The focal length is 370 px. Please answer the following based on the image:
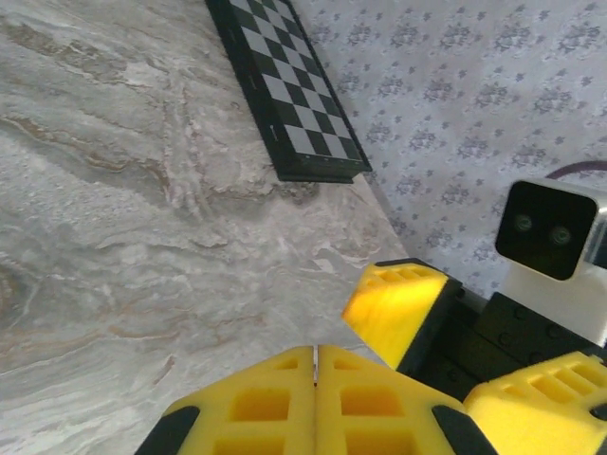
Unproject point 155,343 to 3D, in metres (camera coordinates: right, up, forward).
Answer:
(-0.113, -0.085, 0.273)

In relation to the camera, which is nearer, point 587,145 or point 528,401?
point 528,401

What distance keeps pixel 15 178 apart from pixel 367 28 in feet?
2.05

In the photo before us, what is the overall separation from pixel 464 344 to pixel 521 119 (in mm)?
523

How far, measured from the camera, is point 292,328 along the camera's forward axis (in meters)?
0.38

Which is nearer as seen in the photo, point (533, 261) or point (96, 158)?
point (533, 261)

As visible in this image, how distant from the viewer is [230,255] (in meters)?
0.36

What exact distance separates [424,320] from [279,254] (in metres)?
0.24

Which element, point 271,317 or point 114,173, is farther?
point 271,317

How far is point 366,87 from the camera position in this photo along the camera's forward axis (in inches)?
27.84

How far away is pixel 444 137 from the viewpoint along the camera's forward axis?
2.142ft

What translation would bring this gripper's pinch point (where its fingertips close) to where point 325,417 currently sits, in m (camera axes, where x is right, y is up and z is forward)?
(0.002, 0.004, -0.031)

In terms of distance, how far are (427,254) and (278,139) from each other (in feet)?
1.30

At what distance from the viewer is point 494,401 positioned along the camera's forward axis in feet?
0.36

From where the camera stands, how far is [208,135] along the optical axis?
41.5 centimetres

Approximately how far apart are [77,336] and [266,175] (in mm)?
277

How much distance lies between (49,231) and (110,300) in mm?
63

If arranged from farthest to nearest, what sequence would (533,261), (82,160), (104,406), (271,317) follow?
(271,317), (82,160), (104,406), (533,261)

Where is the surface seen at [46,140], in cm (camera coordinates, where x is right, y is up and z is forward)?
(-20.1, 6.7, 28.2)

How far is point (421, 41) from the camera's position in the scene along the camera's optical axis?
63.8cm

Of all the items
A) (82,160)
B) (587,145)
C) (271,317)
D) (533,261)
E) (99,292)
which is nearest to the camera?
(533,261)

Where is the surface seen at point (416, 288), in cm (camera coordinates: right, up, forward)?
(5.2, -2.9, 18.0)

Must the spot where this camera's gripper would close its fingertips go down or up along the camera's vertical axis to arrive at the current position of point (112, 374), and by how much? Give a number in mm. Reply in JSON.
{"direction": "down", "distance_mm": 62}

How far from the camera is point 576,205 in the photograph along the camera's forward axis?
0.17 m

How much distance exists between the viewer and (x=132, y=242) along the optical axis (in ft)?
0.97

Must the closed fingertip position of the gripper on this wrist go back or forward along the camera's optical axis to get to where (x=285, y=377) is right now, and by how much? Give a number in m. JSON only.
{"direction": "back", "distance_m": 0.019}

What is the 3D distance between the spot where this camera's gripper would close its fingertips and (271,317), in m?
0.28
